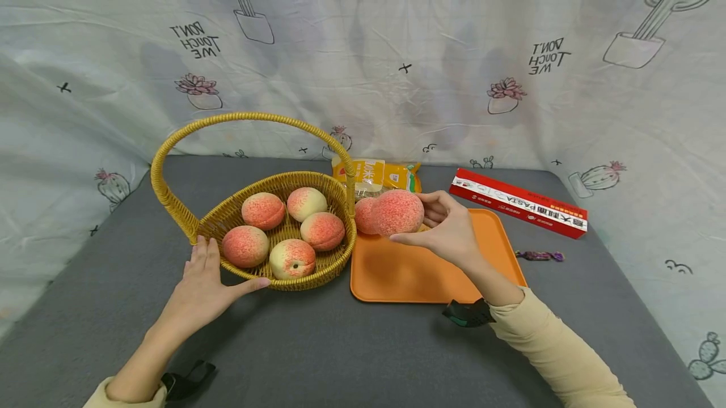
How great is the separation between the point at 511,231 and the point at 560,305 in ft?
0.531

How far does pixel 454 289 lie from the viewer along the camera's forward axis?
17.89 inches

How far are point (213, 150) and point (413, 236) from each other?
594 mm

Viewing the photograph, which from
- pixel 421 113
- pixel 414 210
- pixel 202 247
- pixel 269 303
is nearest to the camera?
pixel 414 210

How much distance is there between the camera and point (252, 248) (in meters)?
0.421

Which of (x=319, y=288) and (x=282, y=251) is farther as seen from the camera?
(x=319, y=288)

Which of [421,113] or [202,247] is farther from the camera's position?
[421,113]

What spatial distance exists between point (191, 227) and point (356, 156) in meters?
0.385

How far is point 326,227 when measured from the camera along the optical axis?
43.8 cm

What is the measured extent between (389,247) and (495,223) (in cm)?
23.8

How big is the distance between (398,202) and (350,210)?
0.121 meters

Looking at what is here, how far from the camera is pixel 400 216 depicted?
33.0cm

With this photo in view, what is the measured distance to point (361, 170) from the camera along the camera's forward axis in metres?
0.590

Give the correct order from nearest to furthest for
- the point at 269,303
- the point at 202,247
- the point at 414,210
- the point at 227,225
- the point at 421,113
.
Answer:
the point at 414,210 < the point at 202,247 < the point at 269,303 < the point at 227,225 < the point at 421,113

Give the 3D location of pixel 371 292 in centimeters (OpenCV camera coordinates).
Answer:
(0.8, 16.6, 44.6)

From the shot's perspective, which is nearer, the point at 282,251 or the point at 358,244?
the point at 282,251

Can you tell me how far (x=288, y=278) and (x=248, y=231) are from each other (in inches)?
4.34

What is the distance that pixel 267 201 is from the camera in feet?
1.548

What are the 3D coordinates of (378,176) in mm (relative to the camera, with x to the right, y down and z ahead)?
(27, -68, 590)

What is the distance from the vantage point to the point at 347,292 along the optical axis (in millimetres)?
447

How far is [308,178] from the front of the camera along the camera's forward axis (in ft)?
1.754

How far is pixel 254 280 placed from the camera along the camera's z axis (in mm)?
359

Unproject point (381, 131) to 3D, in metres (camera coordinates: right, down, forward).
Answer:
(0.034, -0.185, 0.612)
